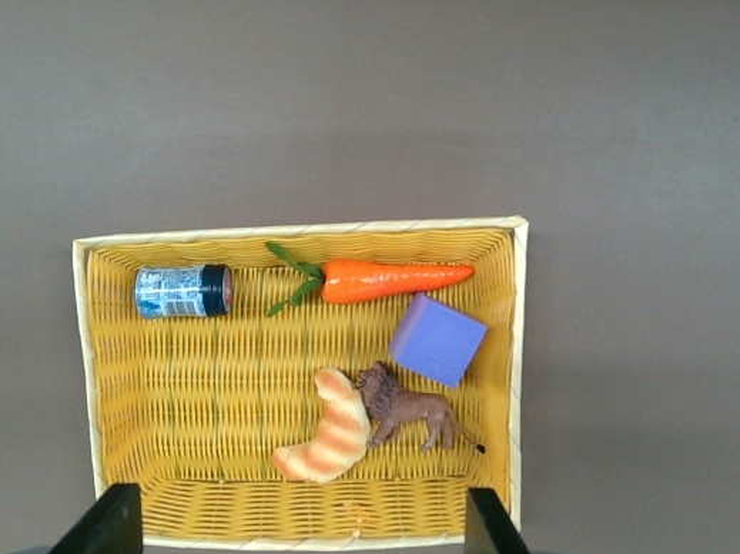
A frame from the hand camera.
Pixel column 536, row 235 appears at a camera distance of 536 mm.
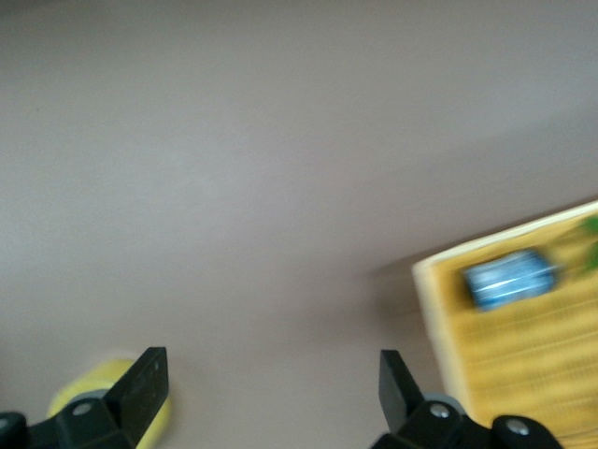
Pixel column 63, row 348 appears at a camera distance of 437 mm.
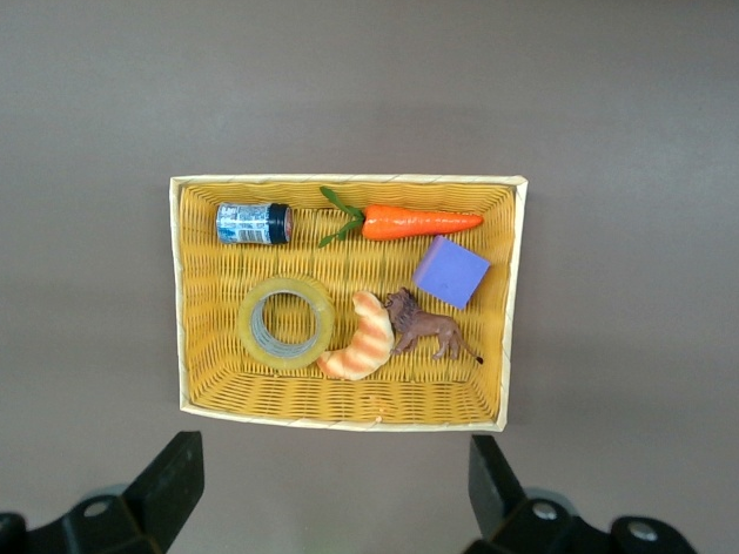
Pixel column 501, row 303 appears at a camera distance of 514 mm.
